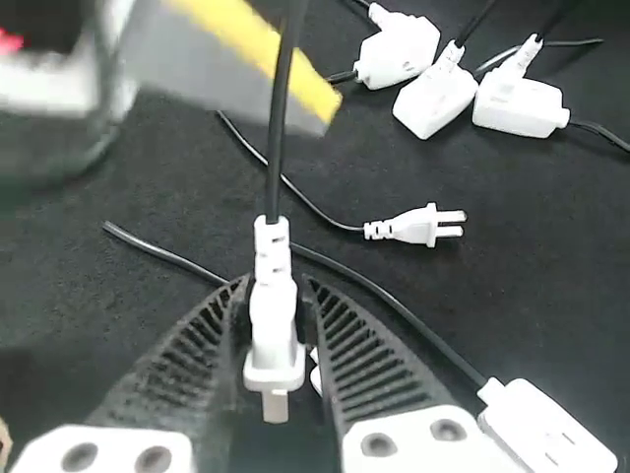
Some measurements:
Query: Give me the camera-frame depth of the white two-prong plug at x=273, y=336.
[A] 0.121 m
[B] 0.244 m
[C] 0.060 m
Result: A
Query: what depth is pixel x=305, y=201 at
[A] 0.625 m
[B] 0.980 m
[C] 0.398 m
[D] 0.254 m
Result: D
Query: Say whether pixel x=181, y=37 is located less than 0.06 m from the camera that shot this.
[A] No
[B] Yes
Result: A
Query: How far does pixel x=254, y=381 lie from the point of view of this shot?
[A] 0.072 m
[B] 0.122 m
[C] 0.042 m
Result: B
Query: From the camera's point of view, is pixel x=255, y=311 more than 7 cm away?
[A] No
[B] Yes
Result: B
